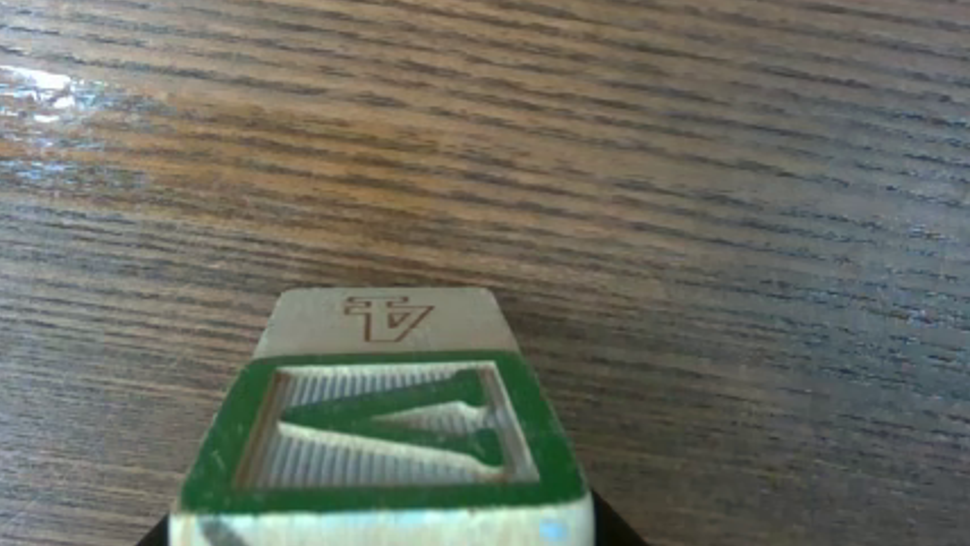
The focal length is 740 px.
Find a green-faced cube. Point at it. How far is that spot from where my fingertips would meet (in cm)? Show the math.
Where the fingertips would meet: at (388, 490), depth ≈ 9.5 cm
Green-faced cube: at (381, 515), depth ≈ 5.6 cm
Forward = object depth − fingertip depth = 5.6 − 9.5 = -3.9 cm
Right of the fingertips ≈ 0.0 cm
Down from the fingertips ≈ -1.2 cm
Distance = √(forward² + right² + down²) = √((-3.9)² + 0.0² + (-1.2)²) = 4.1 cm
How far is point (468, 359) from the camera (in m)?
0.08
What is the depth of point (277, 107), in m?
0.10
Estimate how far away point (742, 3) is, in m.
0.10
